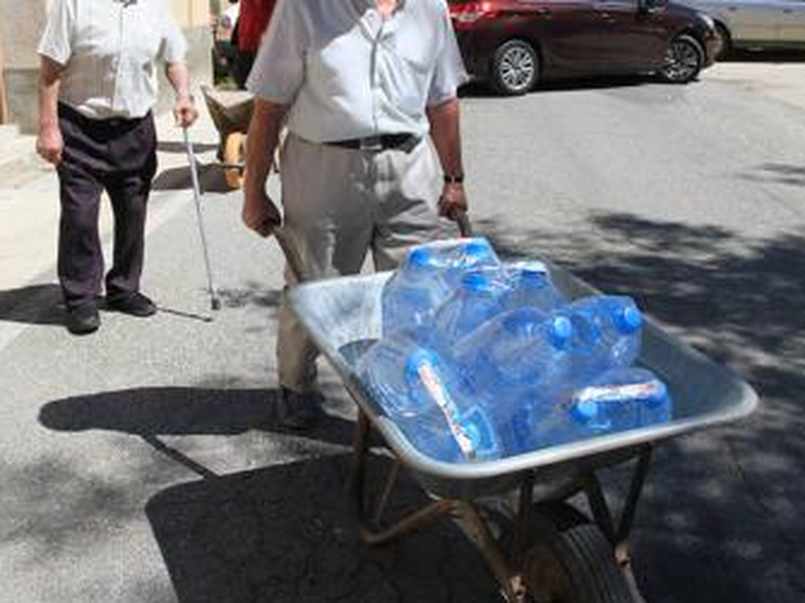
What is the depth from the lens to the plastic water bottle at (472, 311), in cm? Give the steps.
Edge pixels: (435, 326), (507, 276)
True size across the view ≈ 21.5 cm
Size in pixels = √((507 - 435)² + (326 - 276)²) = 88 px
Focal length ≈ 1090 px
Depth = focal length · true size / size in pixels = 1090 · 21.5 / 88 = 266.3 cm
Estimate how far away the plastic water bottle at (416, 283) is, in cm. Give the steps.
Edge pixels: (412, 247), (412, 331)
True size across the view ≈ 22.3 cm
Size in pixels = 331 - 247 = 84 px
Depth = focal length · true size / size in pixels = 1090 · 22.3 / 84 = 289.4 cm
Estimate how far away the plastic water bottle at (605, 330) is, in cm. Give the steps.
Edge pixels: (570, 315), (642, 315)
True size across the view ≈ 16.5 cm
Size in pixels = 642 - 570 = 72 px
Depth = focal length · true size / size in pixels = 1090 · 16.5 / 72 = 249.8 cm
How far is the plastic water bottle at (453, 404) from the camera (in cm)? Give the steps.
Edge pixels: (410, 352), (494, 459)
True size across the view ≈ 29.1 cm
Size in pixels = √((494 - 410)² + (459 - 352)²) = 136 px
Depth = focal length · true size / size in pixels = 1090 · 29.1 / 136 = 233.2 cm
